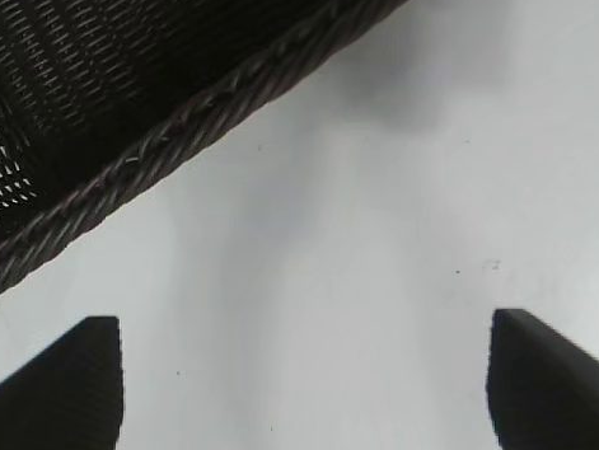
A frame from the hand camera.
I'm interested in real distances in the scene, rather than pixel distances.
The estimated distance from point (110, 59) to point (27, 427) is 0.276 m.
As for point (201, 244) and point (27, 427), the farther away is point (201, 244).
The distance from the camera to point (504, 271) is 0.286 m.
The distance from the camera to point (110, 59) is 0.330 m.
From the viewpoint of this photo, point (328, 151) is 0.306 m away.
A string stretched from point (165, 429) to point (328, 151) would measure 0.173 m.
